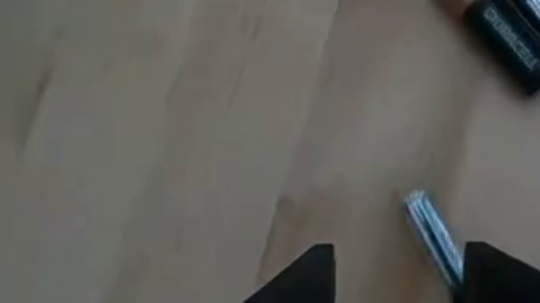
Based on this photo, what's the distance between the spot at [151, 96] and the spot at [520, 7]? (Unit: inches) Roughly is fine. 5in.
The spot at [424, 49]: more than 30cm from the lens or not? Nope.
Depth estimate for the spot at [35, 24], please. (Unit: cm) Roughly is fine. 20cm.
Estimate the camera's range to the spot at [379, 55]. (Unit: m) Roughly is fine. 0.16m.
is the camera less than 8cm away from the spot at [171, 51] Nope.
